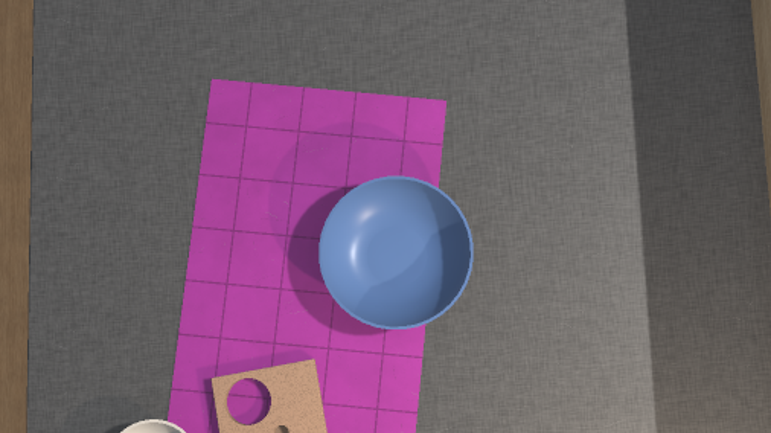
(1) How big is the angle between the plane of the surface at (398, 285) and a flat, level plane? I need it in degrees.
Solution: 2 degrees.
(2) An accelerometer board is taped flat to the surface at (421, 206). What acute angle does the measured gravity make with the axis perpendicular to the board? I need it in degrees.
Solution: 40 degrees.
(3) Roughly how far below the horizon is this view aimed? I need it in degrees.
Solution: 81 degrees.
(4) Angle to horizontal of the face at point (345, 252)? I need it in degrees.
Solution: 37 degrees.
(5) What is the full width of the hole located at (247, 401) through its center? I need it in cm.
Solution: 4.9 cm.
